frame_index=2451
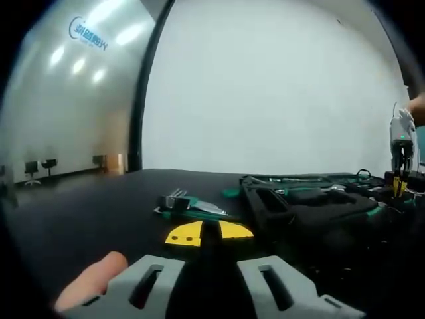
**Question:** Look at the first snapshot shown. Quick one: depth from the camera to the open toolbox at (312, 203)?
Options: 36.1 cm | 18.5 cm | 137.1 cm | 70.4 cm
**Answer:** 18.5 cm

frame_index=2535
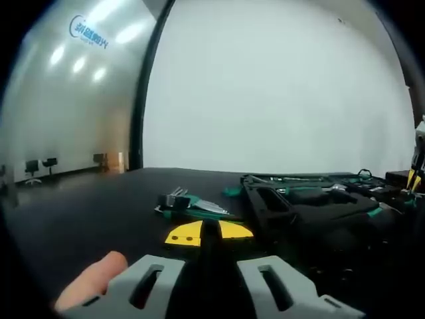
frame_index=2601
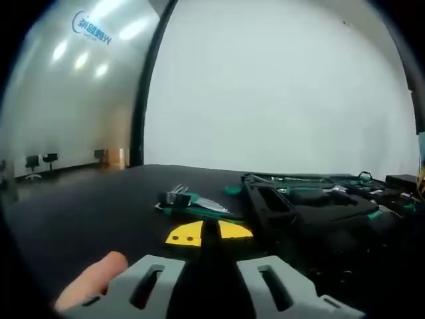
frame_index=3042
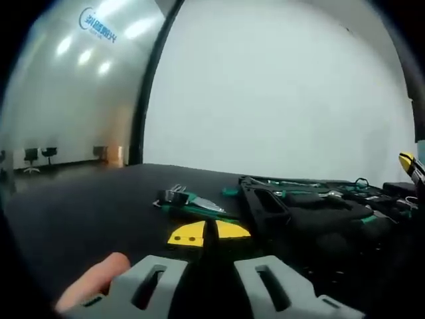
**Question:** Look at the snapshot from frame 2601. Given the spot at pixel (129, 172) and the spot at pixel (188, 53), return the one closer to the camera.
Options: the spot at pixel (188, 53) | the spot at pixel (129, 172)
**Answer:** the spot at pixel (129, 172)

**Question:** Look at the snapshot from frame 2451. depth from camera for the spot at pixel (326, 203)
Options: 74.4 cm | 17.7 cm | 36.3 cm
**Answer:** 17.7 cm

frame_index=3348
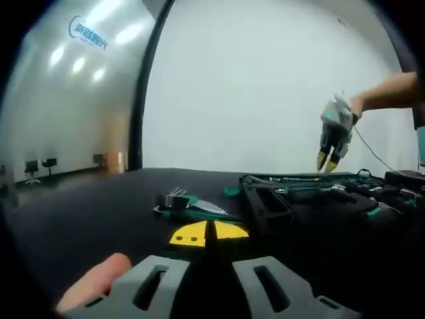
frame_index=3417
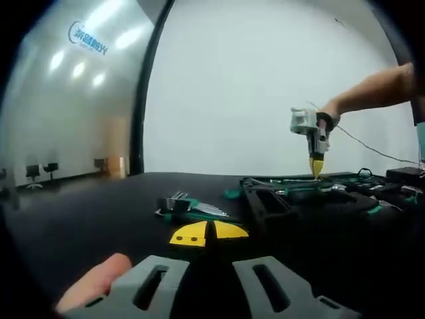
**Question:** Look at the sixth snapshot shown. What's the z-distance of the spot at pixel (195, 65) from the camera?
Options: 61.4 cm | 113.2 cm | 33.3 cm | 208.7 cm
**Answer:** 61.4 cm

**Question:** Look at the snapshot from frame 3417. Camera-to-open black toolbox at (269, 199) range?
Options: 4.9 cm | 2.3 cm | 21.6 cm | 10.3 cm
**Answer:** 21.6 cm

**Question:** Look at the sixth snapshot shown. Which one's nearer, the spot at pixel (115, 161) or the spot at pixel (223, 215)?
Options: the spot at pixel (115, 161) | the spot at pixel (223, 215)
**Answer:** the spot at pixel (223, 215)

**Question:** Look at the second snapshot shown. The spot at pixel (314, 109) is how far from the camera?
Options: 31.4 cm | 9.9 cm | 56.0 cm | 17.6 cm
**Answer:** 56.0 cm

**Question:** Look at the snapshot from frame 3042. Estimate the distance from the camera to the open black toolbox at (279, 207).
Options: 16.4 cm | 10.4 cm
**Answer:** 16.4 cm

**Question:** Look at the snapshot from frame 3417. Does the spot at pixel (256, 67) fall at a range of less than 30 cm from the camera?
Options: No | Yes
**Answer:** No

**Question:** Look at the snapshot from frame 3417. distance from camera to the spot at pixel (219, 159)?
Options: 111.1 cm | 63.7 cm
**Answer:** 63.7 cm

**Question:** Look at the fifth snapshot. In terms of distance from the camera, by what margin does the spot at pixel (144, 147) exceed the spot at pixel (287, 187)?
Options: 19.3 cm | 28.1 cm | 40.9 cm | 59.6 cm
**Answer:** 40.9 cm

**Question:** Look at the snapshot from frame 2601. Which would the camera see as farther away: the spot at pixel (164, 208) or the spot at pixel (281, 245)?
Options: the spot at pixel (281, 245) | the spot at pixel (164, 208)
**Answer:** the spot at pixel (164, 208)

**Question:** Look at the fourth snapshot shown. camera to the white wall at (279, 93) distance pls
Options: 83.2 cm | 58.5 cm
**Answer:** 58.5 cm

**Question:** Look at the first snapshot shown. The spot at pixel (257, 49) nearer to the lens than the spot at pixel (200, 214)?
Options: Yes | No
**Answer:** No

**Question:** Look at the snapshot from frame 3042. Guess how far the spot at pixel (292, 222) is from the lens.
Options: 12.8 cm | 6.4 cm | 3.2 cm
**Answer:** 12.8 cm

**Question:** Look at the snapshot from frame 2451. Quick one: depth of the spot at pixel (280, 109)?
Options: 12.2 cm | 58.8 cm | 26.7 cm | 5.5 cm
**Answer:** 58.8 cm

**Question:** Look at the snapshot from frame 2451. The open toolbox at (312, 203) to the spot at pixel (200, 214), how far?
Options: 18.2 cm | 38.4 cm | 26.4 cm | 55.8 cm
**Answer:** 18.2 cm

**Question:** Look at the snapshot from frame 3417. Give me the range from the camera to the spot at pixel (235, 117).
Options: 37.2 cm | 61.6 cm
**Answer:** 61.6 cm

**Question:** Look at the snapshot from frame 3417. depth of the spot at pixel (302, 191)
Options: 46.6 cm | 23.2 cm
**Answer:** 23.2 cm

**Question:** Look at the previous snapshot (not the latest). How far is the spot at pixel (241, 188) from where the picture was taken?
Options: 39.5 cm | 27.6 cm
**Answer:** 27.6 cm

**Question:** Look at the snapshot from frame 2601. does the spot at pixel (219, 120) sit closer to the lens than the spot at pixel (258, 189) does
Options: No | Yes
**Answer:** No

